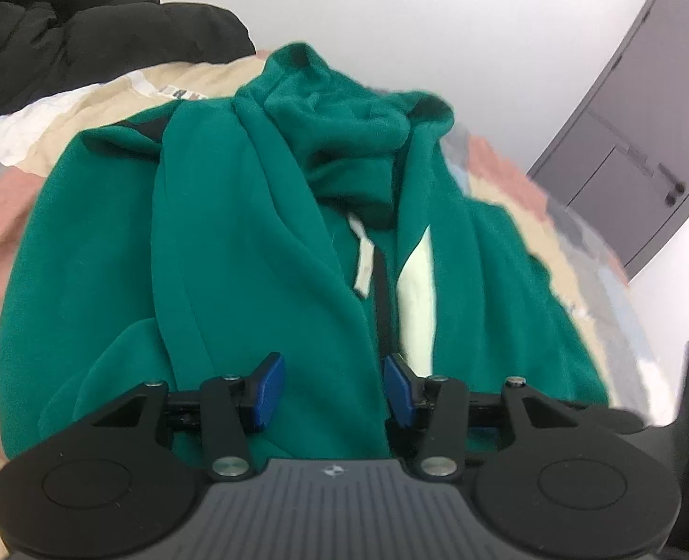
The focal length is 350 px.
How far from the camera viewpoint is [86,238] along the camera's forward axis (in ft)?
0.562

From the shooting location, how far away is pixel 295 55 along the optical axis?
43.4 centimetres

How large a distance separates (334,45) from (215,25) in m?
1.124

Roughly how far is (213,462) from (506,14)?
6.207ft

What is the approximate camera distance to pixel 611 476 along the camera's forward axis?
0.151 feet

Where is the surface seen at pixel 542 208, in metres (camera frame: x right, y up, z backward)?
(0.387, 0.141, -0.607)

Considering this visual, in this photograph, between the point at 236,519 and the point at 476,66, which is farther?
the point at 476,66

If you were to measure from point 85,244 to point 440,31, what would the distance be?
1.704 metres

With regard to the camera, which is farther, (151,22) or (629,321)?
(629,321)

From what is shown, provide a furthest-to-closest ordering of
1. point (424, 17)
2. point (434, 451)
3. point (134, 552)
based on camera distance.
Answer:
point (424, 17)
point (434, 451)
point (134, 552)

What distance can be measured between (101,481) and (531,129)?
208.2 centimetres

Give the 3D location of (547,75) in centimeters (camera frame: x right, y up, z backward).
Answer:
(104.8, 105.7, -138.0)

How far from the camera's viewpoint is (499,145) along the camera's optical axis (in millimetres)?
1704

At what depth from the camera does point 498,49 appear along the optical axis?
133.0 cm

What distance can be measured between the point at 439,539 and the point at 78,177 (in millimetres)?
254

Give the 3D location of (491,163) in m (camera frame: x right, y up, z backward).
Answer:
(0.283, 0.224, -0.612)

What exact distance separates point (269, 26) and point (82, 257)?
1614 mm

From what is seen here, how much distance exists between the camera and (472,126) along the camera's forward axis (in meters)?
1.637

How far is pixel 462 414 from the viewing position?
0.080 meters

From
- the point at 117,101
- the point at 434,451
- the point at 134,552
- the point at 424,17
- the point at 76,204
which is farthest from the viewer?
the point at 424,17

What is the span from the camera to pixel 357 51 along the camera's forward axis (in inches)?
54.68

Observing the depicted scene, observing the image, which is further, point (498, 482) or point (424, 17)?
point (424, 17)

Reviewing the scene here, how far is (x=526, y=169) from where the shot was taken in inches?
70.32
